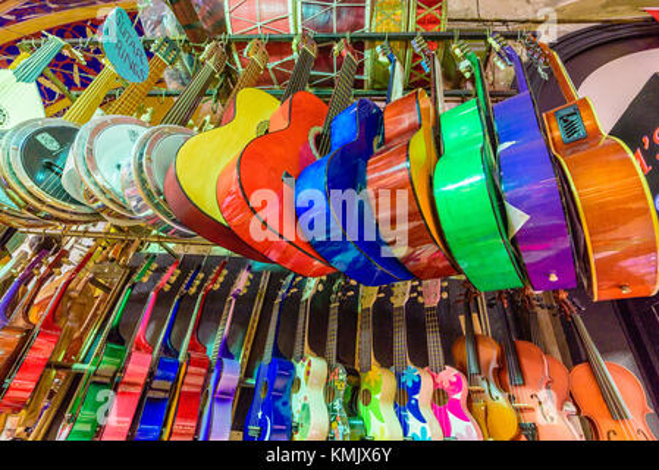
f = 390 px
How much distance lies between the green guitar near x=474, y=190 and the small stringed instrument near x=533, y=185, point to point? -> The estimated distance from the small stringed instrument near x=533, y=185 to the green guitar near x=474, y=190 is 6.0 in.
Please determine how far apart the blue guitar near x=351, y=215 and the red guitar near x=273, y=181 are. -> Straight-line distance, the blue guitar near x=351, y=215 to the red guitar near x=273, y=181: 10.5 in.
What distance separates the small stringed instrument near x=533, y=185 from the camera? -> From the lens, the small stringed instrument near x=533, y=185 is about 40.7 in away.
how far away is the red guitar near x=273, y=181 from the camera in this shot -> The z-distance from the camera to the red guitar near x=273, y=181 is 46.9 in.
Check which of the green guitar near x=474, y=190 and point x=146, y=157 is farther from the camera. -> Of the green guitar near x=474, y=190 and point x=146, y=157, the one sitting further away is point x=146, y=157.
Which is farther out, point x=81, y=210 or point x=518, y=185? -> Out of point x=81, y=210 and point x=518, y=185, the one further from the camera is point x=81, y=210.
What's the camera's distance to the blue guitar near x=351, y=215? -> The blue guitar near x=351, y=215 is at a depth of 43.8 in.
How much distance separates the camera from point x=316, y=193? -> Measured from the camera, point x=316, y=193 is 44.4 in away.
